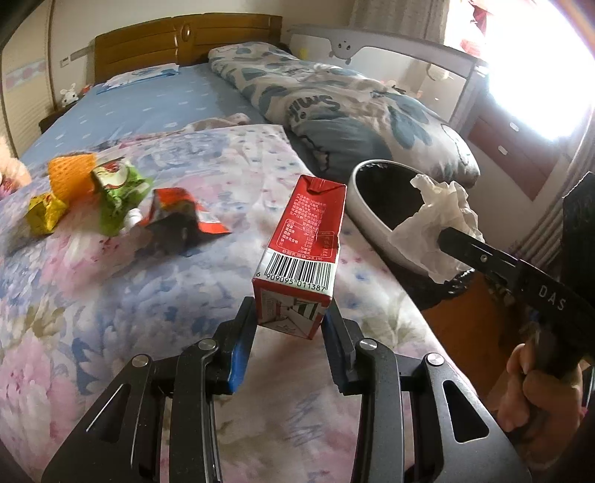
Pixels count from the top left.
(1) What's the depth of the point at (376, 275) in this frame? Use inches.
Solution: 7.8 inches.
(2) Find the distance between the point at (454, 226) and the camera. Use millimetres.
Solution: 127 millimetres.
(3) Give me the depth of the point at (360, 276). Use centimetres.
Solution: 19.3 centimetres.
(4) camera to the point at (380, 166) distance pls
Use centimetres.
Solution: 31.7 centimetres.
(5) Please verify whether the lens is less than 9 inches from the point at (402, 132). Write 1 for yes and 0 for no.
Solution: 0
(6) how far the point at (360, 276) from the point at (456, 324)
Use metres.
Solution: 1.115 metres.
